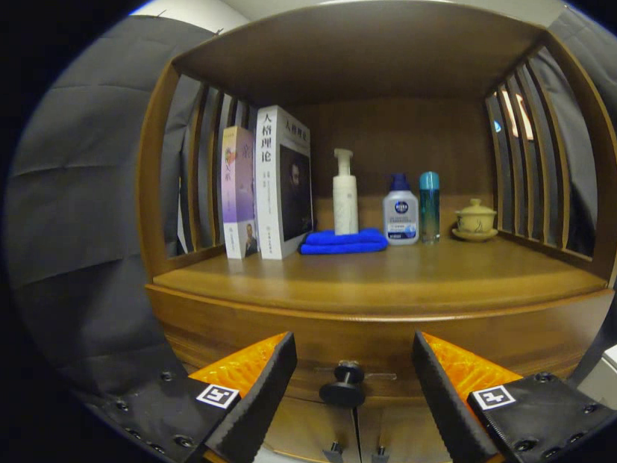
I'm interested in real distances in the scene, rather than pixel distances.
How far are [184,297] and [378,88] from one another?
532 millimetres

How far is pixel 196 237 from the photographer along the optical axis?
0.38 metres

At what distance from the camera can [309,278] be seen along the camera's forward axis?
262mm

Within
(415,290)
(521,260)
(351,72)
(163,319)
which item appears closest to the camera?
(415,290)

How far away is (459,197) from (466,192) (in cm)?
2.2

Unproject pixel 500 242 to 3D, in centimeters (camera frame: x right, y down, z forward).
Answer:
(32.3, 1.9, 32.4)

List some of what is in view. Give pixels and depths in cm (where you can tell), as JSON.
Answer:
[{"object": "white pump bottle", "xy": [345, 193], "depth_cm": 41.2}, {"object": "dark round knob", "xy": [343, 385]}, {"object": "countertop", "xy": [385, 275], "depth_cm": 24.8}, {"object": "lidded cup", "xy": [475, 220], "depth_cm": 34.0}, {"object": "teal bottle", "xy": [430, 206], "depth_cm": 37.3}, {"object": "folded blue cloth", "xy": [344, 242], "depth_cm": 36.9}]

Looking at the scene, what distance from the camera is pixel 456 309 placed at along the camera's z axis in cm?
15.2

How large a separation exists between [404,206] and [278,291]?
25.7 centimetres

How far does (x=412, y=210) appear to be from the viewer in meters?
0.37

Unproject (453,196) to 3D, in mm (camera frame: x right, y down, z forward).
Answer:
(292, -86, 433)

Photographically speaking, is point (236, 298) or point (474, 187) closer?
point (236, 298)

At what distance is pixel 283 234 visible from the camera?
0.37m

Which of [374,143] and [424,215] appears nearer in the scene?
[424,215]

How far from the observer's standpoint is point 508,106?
283 mm

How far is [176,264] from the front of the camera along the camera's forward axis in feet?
1.08

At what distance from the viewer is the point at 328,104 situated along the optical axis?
49.6 centimetres

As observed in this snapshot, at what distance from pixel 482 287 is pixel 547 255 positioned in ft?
0.56
